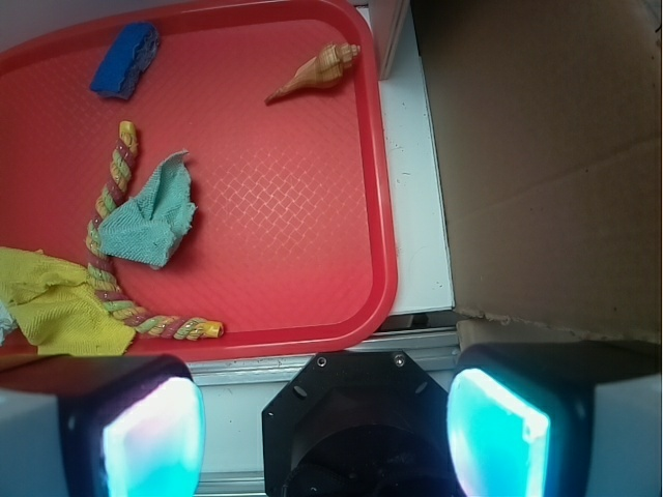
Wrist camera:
Query: Let me check the distance from the surface at (207, 237) to the surface at (603, 155).
Result: 264 millimetres
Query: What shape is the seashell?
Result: A spiral that tapers to a long point
Query: How far is the tray at (299, 238) to the shell at (315, 71)?
Result: 134 millimetres
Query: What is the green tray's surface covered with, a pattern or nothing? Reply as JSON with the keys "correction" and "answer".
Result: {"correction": "The tray is red, not green.", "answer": "It has a fine crisscross pattern."}
Query: If I'm looking through this camera, how far away is the surface at (207, 237)?
Result: 288 millimetres
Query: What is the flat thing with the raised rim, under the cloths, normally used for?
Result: It is a tray, normally used for carrying food and dishes.
Query: The surface at (552, 237) vs the surface at (603, 155): how much deeper into the scene is the first?
Result: 37 millimetres
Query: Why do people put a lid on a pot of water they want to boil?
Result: The lid keeps heat in, so the water boils sooner.
